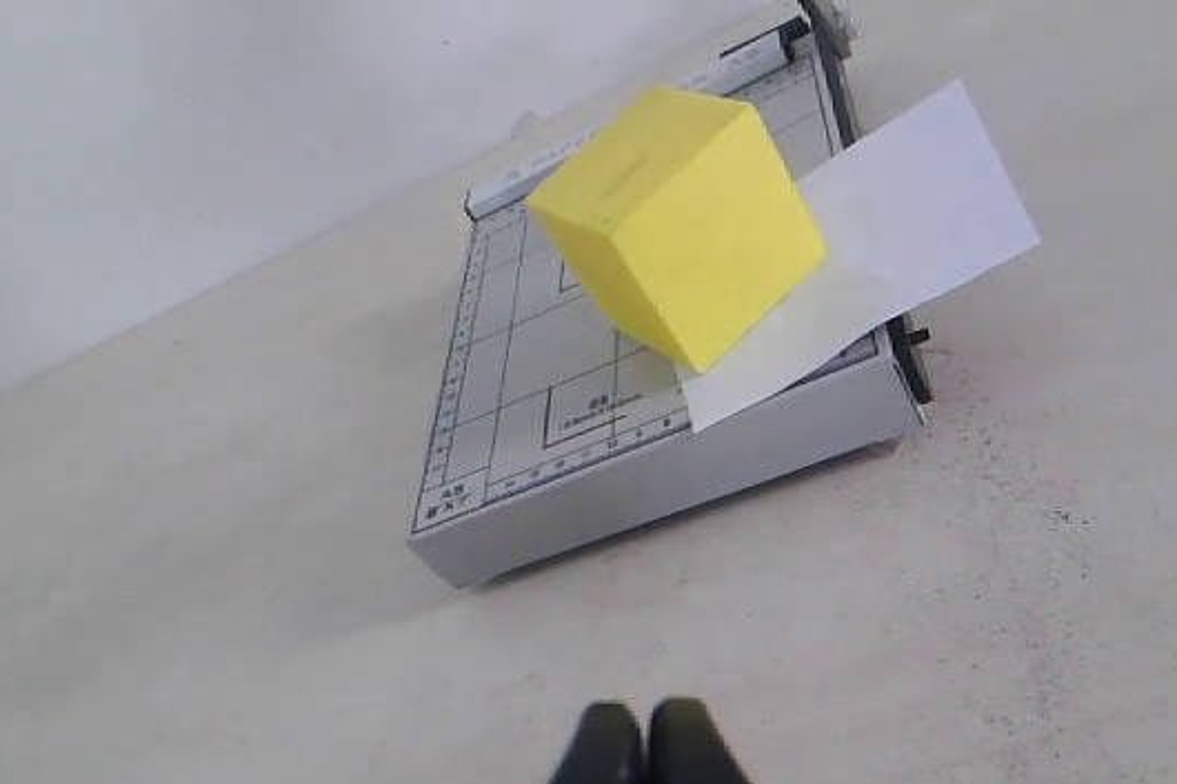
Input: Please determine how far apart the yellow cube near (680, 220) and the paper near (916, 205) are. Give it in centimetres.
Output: ~8 cm
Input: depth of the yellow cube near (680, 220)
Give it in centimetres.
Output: ~33 cm
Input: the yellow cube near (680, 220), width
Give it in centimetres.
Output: ~8 cm
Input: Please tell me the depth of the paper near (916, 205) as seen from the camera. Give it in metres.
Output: ~0.35 m
